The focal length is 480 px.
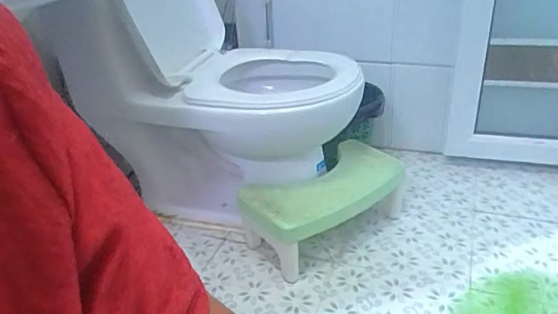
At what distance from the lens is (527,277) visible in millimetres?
1087

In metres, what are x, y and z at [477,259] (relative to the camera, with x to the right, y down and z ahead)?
(0.485, 0.249, 1.167)

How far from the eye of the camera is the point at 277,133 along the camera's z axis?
1078mm

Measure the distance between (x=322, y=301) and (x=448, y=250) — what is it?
354 millimetres

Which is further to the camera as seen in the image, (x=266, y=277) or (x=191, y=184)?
(x=191, y=184)

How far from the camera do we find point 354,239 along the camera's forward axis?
1.24m

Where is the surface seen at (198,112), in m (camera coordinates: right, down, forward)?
(-0.193, -0.105, 1.132)

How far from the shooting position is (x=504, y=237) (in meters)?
1.22

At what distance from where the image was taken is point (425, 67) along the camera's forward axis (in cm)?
151.8

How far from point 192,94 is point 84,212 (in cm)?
93.5

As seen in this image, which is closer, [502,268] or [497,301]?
[497,301]

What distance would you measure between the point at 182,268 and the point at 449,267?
966 millimetres

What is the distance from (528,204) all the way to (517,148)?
17.5 cm

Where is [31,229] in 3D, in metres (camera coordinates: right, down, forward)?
(-0.112, 0.033, 0.215)

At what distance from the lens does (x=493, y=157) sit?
1450 millimetres

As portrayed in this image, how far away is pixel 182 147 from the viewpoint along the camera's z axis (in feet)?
4.75

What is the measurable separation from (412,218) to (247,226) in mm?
455

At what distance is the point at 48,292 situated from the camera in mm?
228

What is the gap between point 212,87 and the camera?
114.3cm

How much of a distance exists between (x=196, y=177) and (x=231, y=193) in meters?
0.21

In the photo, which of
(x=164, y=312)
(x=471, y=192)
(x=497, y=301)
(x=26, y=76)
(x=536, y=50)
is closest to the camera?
(x=26, y=76)

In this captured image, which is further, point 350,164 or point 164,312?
point 350,164

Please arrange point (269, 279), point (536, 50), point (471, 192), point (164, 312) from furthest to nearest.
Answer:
1. point (471, 192)
2. point (536, 50)
3. point (269, 279)
4. point (164, 312)
